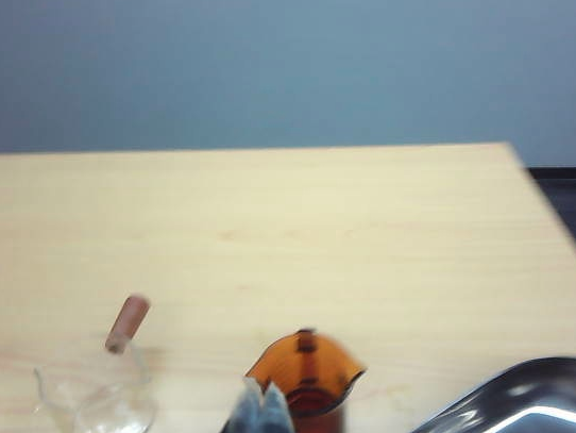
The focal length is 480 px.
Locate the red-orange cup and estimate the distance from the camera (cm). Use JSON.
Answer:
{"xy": [307, 388], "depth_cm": 33.3}

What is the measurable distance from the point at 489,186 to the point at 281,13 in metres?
1.118

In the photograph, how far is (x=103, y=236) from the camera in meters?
0.522

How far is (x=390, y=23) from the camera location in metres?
1.482

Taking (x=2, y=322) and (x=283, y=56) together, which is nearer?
(x=2, y=322)

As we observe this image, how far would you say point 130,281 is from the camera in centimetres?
46.2

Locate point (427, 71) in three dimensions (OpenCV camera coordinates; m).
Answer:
(0.459, -0.475, 1.570)

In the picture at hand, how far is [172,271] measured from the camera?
0.468 meters

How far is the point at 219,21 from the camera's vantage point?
1497 millimetres

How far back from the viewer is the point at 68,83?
1663mm

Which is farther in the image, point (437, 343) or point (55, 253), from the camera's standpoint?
point (55, 253)

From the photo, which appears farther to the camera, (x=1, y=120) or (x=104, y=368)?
(x=1, y=120)

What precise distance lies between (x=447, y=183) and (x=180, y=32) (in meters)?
1.220

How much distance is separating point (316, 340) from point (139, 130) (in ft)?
5.176

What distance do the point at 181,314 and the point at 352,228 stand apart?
0.194 m

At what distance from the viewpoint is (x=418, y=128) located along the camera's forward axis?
1.686 m

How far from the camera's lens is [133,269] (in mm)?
475

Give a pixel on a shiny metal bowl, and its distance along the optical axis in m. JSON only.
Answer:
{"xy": [525, 416], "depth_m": 0.286}

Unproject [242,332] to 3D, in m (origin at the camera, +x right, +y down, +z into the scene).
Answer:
(-0.037, 0.095, 0.401)
